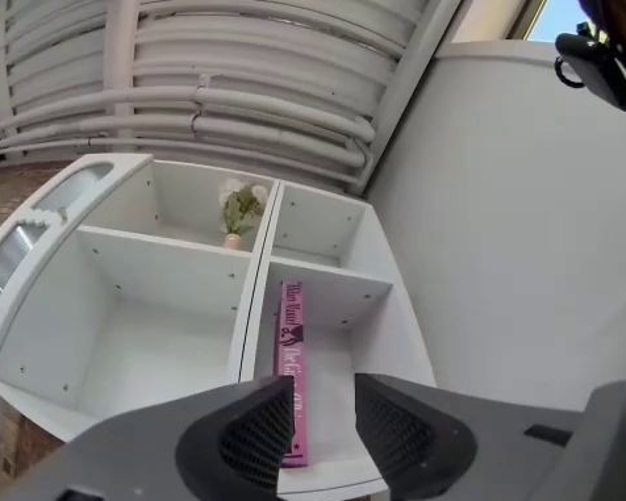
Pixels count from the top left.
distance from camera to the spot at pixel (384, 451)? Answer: 5.7 cm
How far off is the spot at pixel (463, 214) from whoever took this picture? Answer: 62.5 cm
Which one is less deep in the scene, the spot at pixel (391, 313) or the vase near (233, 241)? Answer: the spot at pixel (391, 313)
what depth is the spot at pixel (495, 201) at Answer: 50.0 cm
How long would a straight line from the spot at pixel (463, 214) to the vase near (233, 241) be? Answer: 77.7 cm
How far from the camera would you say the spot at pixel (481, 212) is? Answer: 54.6 cm
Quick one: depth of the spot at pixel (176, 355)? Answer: 38.1 cm
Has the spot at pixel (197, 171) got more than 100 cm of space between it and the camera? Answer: nope
